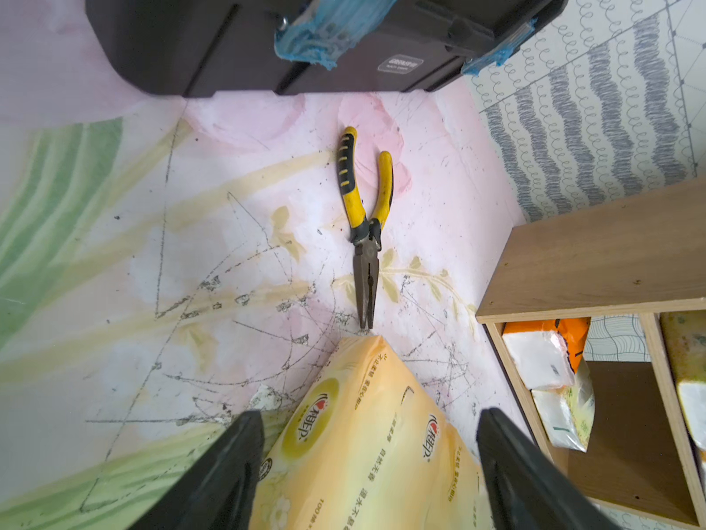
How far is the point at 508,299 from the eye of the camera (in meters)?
0.380

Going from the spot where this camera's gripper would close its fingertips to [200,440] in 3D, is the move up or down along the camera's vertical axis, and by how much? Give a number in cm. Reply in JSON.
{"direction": "down", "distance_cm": 3.6}

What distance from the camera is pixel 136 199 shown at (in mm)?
160

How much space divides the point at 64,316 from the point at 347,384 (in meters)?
0.137

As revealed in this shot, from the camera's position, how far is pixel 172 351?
6.26 inches

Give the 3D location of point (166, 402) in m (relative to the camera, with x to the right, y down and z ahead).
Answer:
(-0.091, 0.063, 0.154)

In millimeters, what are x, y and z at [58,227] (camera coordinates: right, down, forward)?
(-129, -16, 139)

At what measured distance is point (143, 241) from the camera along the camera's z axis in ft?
0.521

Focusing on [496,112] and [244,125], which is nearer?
[244,125]

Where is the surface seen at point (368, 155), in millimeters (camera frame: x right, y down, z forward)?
(16, -102, 293)

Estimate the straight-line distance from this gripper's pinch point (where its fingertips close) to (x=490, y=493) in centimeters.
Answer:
3.9

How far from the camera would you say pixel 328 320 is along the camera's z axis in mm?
228

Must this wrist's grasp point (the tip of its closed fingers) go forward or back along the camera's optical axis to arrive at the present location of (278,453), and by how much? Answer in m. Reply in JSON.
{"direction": "forward", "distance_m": 0.075}

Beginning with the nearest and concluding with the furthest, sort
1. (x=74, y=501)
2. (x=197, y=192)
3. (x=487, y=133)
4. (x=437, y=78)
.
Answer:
(x=74, y=501) → (x=197, y=192) → (x=437, y=78) → (x=487, y=133)

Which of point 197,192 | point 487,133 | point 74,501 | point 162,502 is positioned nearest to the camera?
point 162,502

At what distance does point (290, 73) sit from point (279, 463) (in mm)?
227

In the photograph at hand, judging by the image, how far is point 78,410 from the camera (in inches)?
5.26

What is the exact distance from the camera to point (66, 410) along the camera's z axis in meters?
0.132

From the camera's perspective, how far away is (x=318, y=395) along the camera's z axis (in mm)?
187

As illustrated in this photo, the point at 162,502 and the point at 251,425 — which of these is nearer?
the point at 162,502

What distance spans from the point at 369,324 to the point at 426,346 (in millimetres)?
89

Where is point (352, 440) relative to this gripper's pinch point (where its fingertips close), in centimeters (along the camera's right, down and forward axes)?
(-0.6, 4.4, 7.4)

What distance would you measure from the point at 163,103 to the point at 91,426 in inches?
6.18

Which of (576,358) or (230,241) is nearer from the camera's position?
(230,241)

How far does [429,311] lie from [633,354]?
0.813 meters

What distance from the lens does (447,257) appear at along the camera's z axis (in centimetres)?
36.6

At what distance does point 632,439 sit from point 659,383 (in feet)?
0.791
